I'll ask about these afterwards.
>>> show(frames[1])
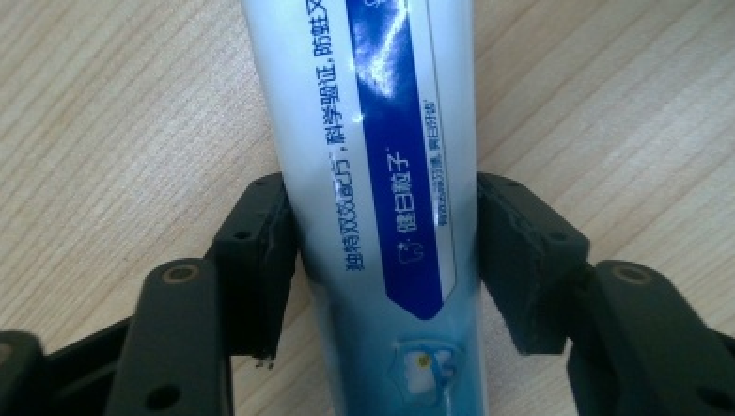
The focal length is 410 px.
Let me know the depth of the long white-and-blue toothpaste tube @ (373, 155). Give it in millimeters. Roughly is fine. About 69 mm.
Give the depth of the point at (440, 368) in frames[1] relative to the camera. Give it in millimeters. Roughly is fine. About 77 mm.
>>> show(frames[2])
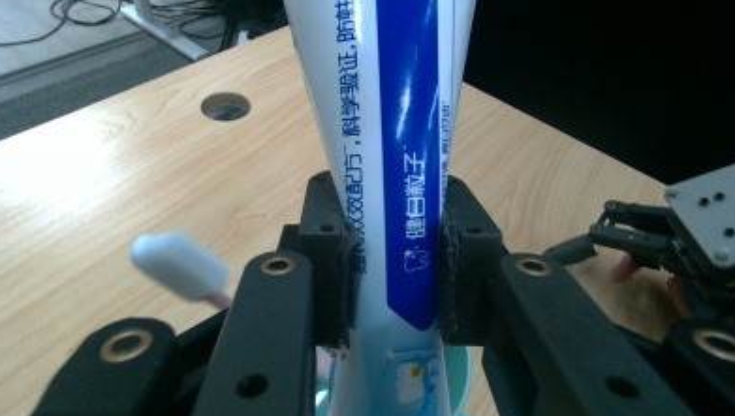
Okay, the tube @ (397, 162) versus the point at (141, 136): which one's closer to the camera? The tube @ (397, 162).
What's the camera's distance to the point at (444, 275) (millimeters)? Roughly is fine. About 84 mm.
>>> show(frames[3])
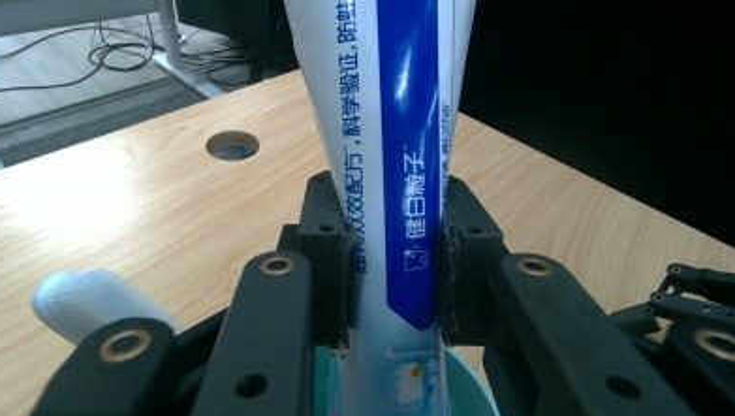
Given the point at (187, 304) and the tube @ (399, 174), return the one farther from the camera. The point at (187, 304).
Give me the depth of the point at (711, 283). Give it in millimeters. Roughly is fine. About 246 mm.
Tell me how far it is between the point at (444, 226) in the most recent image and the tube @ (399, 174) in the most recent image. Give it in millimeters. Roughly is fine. About 15 mm.
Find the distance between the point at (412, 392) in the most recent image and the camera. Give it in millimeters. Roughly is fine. About 86 mm.
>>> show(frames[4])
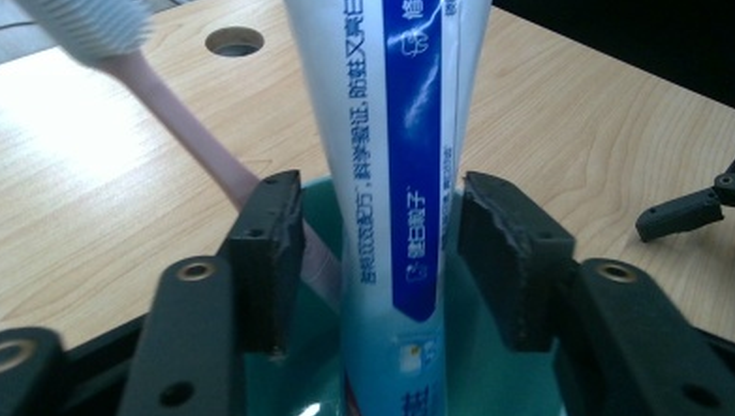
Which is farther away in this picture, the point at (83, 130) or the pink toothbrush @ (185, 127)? The point at (83, 130).
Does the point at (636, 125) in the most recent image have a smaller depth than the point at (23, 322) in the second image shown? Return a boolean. False
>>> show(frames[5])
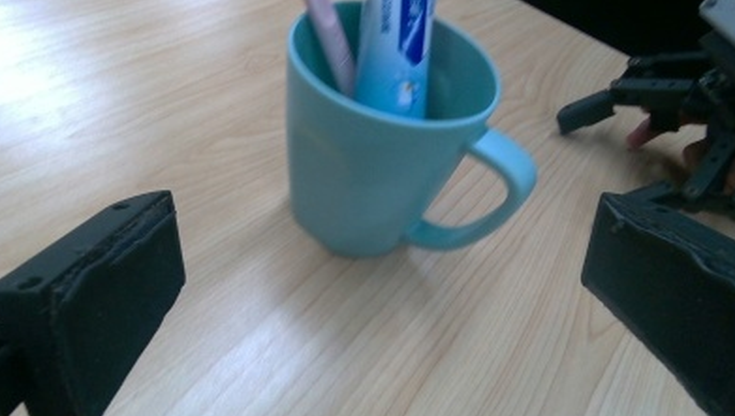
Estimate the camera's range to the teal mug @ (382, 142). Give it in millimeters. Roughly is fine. About 146 mm.
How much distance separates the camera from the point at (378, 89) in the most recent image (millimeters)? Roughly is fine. About 168 mm.
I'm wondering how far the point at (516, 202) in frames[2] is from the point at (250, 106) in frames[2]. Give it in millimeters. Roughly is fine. About 280 mm.
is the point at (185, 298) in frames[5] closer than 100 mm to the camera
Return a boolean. False
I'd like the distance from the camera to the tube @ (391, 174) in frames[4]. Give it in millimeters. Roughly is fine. About 81 mm.
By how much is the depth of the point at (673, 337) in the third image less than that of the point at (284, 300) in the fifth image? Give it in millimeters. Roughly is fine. 136 mm.
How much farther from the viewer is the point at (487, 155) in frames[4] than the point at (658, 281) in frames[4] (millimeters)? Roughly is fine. About 52 mm.
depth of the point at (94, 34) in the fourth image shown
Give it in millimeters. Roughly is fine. About 70 mm.
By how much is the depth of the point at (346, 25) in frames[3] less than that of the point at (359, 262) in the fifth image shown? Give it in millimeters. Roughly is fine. 146 mm.
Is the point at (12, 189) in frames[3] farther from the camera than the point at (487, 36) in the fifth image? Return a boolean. False
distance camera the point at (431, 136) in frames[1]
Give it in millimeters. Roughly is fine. About 69 mm.
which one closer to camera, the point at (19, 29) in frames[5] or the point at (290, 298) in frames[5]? The point at (290, 298) in frames[5].
